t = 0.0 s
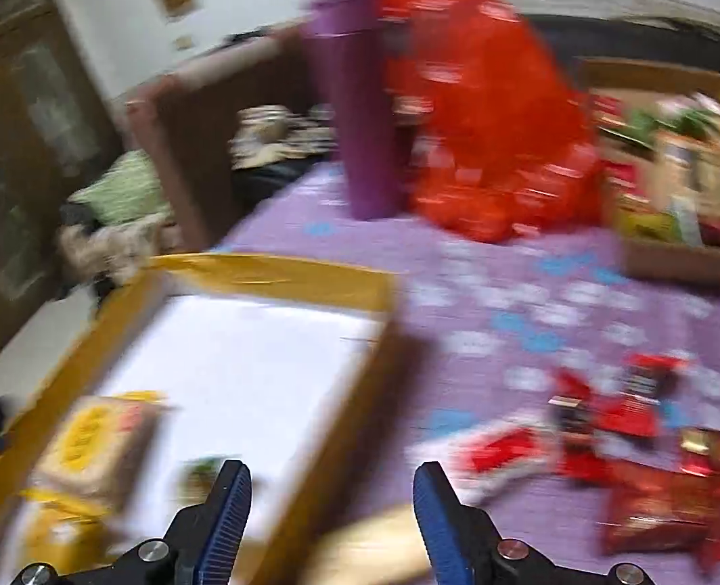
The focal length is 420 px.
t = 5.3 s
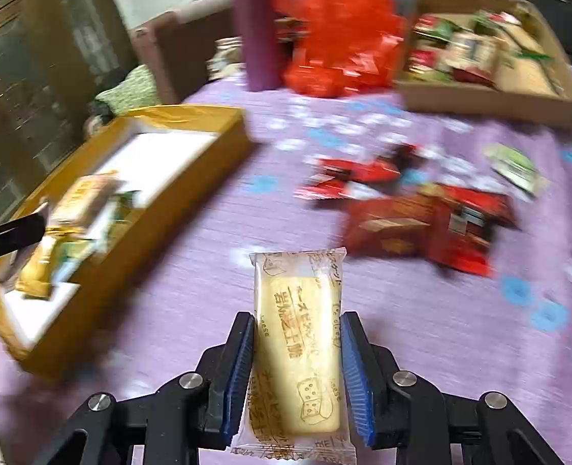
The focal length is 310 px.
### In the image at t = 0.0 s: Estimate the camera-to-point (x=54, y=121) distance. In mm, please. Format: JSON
{"value_mm": 2247}

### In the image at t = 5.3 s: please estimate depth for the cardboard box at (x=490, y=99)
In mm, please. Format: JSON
{"value_mm": 235}

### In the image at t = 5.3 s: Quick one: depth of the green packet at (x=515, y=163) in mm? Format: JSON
{"value_mm": 197}

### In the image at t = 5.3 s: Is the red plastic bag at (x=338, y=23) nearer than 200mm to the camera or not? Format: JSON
{"value": false}

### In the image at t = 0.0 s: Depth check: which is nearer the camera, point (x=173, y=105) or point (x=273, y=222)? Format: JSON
{"value": "point (x=273, y=222)"}

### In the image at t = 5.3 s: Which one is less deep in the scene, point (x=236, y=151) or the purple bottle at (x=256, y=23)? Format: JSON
{"value": "point (x=236, y=151)"}

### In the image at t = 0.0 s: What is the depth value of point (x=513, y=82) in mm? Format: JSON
{"value_mm": 276}

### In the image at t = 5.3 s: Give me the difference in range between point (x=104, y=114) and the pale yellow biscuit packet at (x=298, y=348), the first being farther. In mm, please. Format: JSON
{"value_mm": 1737}

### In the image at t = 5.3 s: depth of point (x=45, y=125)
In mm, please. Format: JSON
{"value_mm": 2205}

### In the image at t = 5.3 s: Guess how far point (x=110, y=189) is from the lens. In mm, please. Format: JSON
{"value_mm": 319}

